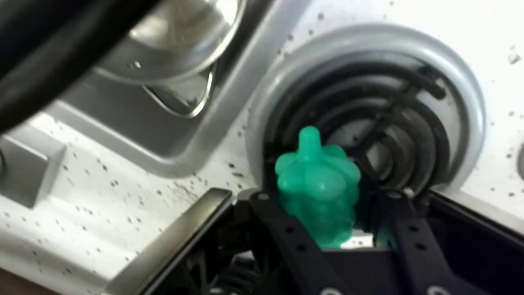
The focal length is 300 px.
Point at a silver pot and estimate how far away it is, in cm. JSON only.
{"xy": [170, 49], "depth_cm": 16.7}
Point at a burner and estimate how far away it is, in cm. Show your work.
Pixel: (370, 117)
Endpoints: (285, 106), (446, 135)
Apparent size = √((446 - 285)² + (135 - 106)²) = 164 px
Physical size ≈ 8.8 cm
Distance from the camera = focal length × physical size / apparent size = 300 × 8.8 / 164 = 16.1 cm
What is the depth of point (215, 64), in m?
0.168
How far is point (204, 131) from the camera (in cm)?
18.8
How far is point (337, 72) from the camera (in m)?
0.158
